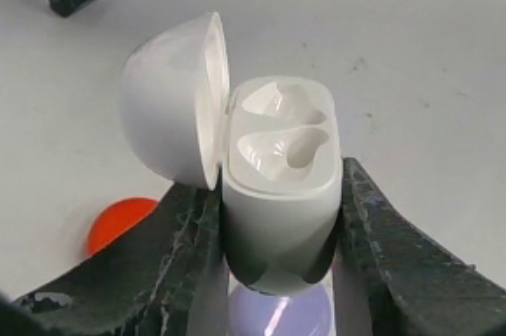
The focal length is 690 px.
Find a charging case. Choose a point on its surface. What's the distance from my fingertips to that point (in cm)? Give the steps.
Where the fingertips would meet: at (283, 174), depth ≈ 14.9 cm
Charging case: at (265, 140), depth ≈ 12.4 cm
Ahead = object depth − fingertip depth = 12.4 − 14.9 = -2.5 cm
Right of the fingertips ≈ -0.3 cm
Down from the fingertips ≈ -0.9 cm
Straight-line distance = √(ahead² + right² + down²) = √((-2.5)² + (-0.3)² + (-0.9)²) = 2.7 cm
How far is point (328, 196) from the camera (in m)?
0.116
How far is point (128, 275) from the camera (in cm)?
8.3
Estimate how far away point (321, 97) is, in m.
0.134
